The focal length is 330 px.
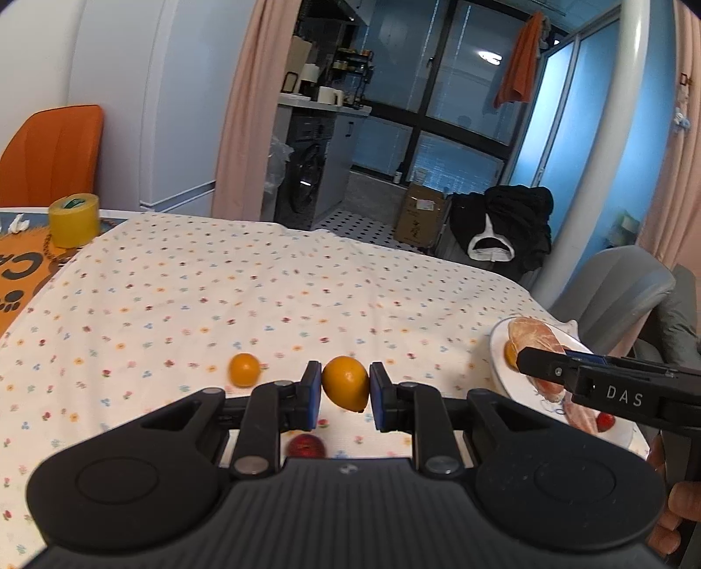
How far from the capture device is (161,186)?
32.02 inches

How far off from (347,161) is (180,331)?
2.502 m

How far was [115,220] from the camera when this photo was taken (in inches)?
15.63

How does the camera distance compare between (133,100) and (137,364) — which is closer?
(137,364)

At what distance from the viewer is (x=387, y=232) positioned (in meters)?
2.637

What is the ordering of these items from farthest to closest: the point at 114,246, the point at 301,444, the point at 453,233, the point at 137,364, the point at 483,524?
the point at 453,233 → the point at 114,246 → the point at 137,364 → the point at 301,444 → the point at 483,524

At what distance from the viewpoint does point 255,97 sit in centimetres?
98.8

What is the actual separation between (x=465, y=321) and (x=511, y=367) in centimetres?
8.6

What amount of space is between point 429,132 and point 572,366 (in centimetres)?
275.2

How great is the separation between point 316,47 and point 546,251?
7.773ft

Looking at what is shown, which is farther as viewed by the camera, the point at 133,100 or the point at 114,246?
the point at 133,100

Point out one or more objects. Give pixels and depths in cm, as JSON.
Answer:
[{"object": "red fruit", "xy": [306, 447], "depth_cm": 18.7}, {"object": "small orange kumquat", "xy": [345, 383], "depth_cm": 14.0}, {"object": "flowered tablecloth", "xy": [219, 285], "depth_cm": 33.1}]

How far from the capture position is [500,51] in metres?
1.918

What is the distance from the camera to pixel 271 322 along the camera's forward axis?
1.004 feet

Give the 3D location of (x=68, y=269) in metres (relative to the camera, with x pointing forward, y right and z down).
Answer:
(0.259, -0.306, -0.026)

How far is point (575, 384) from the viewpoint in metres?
0.132

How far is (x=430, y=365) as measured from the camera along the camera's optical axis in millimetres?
310

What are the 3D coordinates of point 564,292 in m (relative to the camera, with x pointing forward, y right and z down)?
(1.133, 0.895, -0.003)
